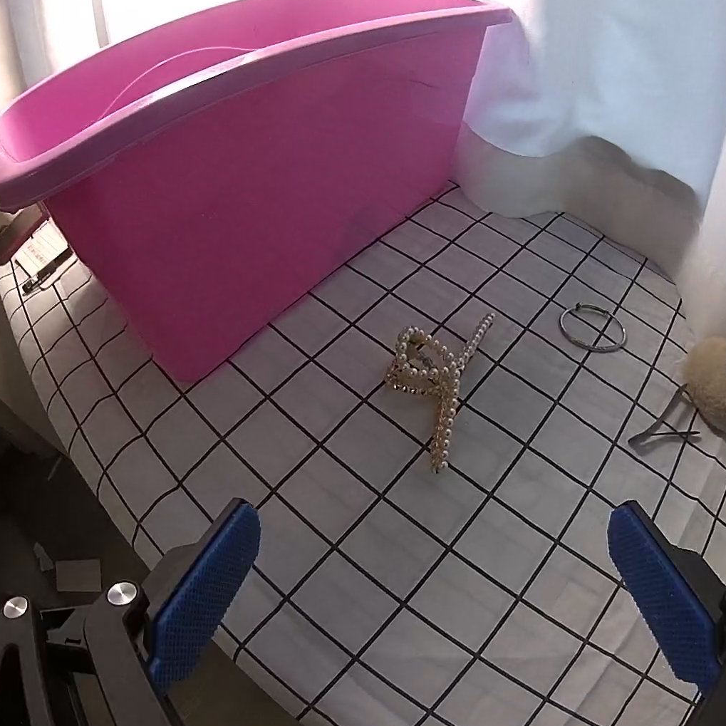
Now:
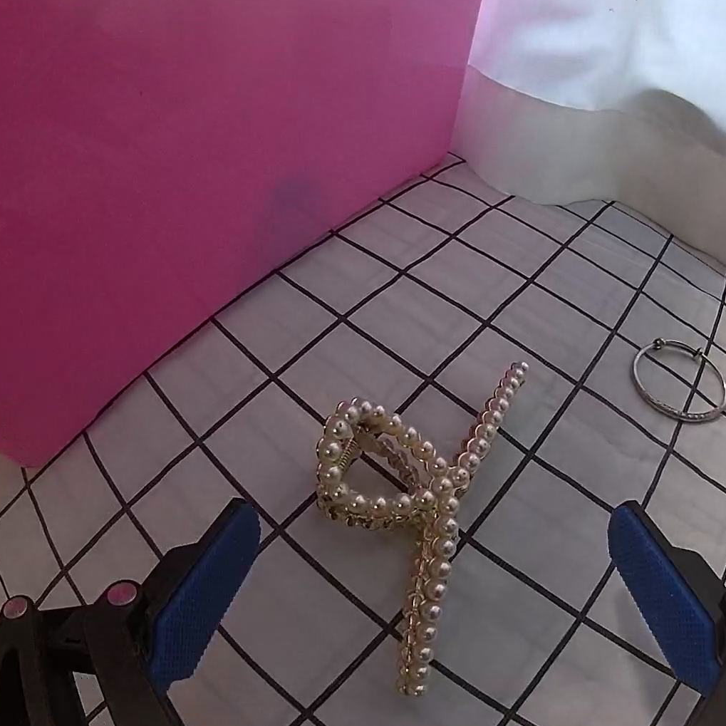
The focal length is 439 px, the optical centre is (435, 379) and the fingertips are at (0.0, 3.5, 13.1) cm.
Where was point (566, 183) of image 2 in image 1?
[528, 201]
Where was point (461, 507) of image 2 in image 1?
[460, 387]
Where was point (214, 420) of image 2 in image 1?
[319, 347]
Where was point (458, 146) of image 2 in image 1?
[454, 175]
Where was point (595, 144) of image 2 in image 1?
[548, 174]
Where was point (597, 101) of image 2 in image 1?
[547, 150]
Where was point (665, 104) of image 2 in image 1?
[597, 145]
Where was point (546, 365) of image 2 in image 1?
[506, 317]
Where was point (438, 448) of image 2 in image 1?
[452, 354]
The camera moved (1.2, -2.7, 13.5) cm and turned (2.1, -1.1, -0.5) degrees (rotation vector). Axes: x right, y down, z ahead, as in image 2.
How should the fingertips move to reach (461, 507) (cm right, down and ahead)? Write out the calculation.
Match in image 1: (460, 387)
Lens distortion: small
With the camera's turn undone = (460, 387) rotated by (-2.1, 1.1, 0.5) degrees = (468, 403)
Shift in y = 403 − 507 = -104 px
Pixels from centre = 403 − 379 = 24 px
Depth = (focal length × move down − pixels from centre × move ahead) / shift = (439 × (-2.7) − 24 × 13.5) / (-104) = (-1185.3 − 324) / (-104) = -1509.3 / (-104) = 14.5 cm
Right of the camera ≈ 0.9 cm
Down from the camera ≈ 4.4 cm
From the fingertips = (right, down, depth) − fingertips = (0.9, 4.4, 14.5) − (0.0, 3.5, 13.1) = (0.9, 0.9, 1.4) cm
If I closed now, would that point be between the fingertips? maybe
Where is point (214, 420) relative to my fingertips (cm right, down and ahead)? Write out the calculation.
Match in image 1: (319, 347)
Lens distortion: too large to triangulate
Depth by eye ≈ 14.9 cm
Right of the camera ≈ -8.3 cm
Down from the camera ≈ 1.5 cm
From the fingertips = (right, down, depth) − fingertips = (-8.3, 1.5, 14.9) − (0.0, 3.5, 13.1) = (-8.3, -2.0, 1.8) cm
If I closed now, would that point be between the fingertips? no
